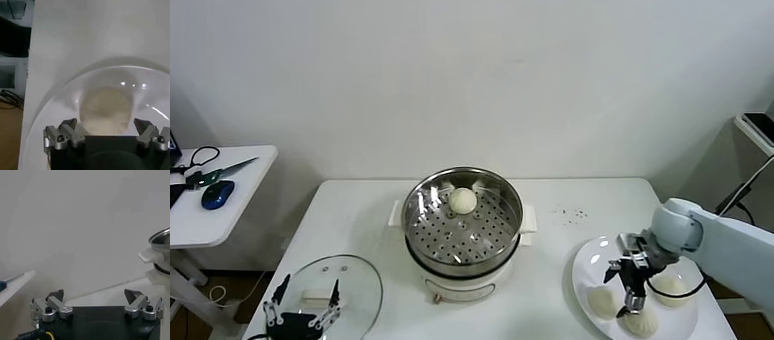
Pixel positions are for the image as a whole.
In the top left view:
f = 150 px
[request] Looking at this photo, what's the depth of pixel x=18, y=96? Use a full sentence.
[reply] The distance between the camera and pixel x=18, y=96 comes out to 887 mm.
[request] please estimate depth for pixel x=38, y=23
Use a full sentence.
[reply] Seen from the camera, pixel x=38, y=23 lies at a depth of 305 mm.
[request] I'd like the distance from the camera to the baozi at x=105, y=110. Use a full sentence.
[reply] Relative to the camera, the baozi at x=105, y=110 sits at a depth of 226 mm.
[request] Pixel x=65, y=82 — depth? Use a full sentence.
[reply] The estimated depth of pixel x=65, y=82 from the camera is 281 mm.
[request] How far away does pixel x=150, y=52 sit from the point where this was shot? Use a full sentence.
[reply] Along the camera's viewing axis, pixel x=150, y=52 is 265 mm out.
[request] Are the camera and pixel x=30, y=70 more than 100 mm apart?
[reply] yes
